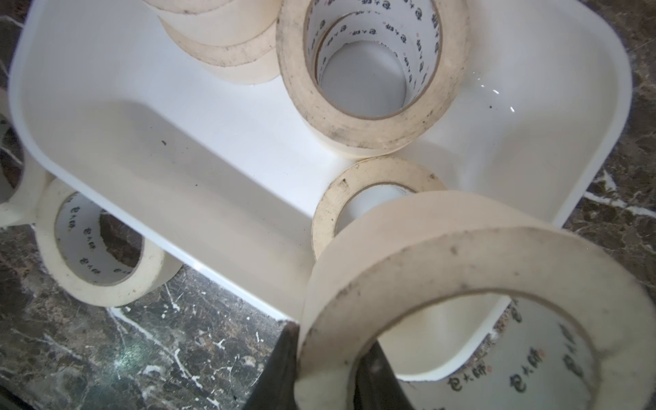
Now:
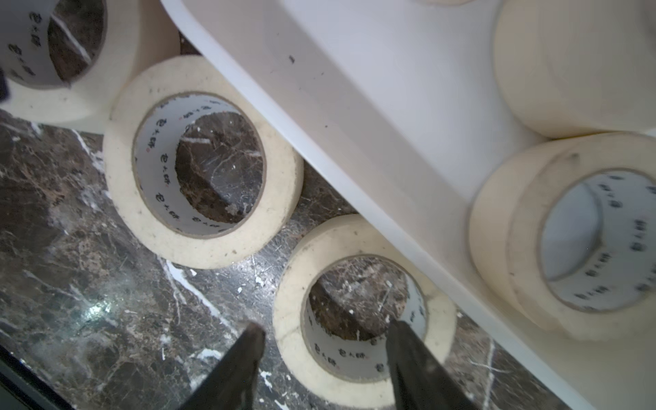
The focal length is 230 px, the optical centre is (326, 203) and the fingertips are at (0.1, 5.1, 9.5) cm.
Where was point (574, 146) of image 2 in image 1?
[343, 174]
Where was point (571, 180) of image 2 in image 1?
[346, 198]
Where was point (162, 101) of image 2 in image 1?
[68, 198]
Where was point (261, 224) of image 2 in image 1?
[148, 268]
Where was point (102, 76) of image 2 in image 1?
[27, 190]
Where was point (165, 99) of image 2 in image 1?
[69, 196]
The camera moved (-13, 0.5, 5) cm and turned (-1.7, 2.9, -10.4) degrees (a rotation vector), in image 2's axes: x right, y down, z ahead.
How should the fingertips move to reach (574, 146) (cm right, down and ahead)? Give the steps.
Match in image 1: (343, 174)
Lens distortion: small
Corrected for the turn = (343, 174) rotated by (1.7, -2.9, 10.4) degrees = (337, 170)
Parallax in x = 337 − 574 = -237 px
Pixels from centre = 337 − 326 = 11 px
Depth = (focal length × move right − pixels from centre × move ahead) / parallax = (230 × (-13) − 11 × 5) / (-237) = (-2990 − 55) / (-237) = -3045 / (-237) = 12.8 cm
Right of the camera ≈ 13.9 cm
Down from the camera ≈ -3.0 cm
Offset = (right, down, depth) − fingertips = (13.9, -3.0, 12.8) − (0.1, 5.1, 9.5) = (13.8, -8.1, 3.3) cm
Would closing now pinch that exact spot? no
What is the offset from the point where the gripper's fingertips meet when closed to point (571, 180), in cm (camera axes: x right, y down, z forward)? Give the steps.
Match in image 1: (346, 198)
Lens distortion: small
Corrected for the turn = (346, 198) rotated by (1.7, -2.9, 10.4) degrees = (336, 194)
Parallax in x = 336 − 571 = -235 px
Pixels from centre = 336 − 326 = 10 px
Depth = (focal length × move right − pixels from centre × move ahead) / parallax = (230 × (-13) − 10 × 5) / (-235) = (-2990 − 50) / (-235) = -3040 / (-235) = 12.9 cm
Right of the camera = (x − centre x) × depth / focal length = (571 − 326) × 12.9 / 230 = 13.7 cm
Down from the camera = (y − centre y) × depth / focal length = (180 − 203) × 12.9 / 230 = -1.3 cm
Offset = (right, down, depth) − fingertips = (13.7, -1.3, 12.9) − (0.1, 5.1, 9.5) = (13.6, -6.4, 3.4) cm
Would closing now pinch that exact spot? no
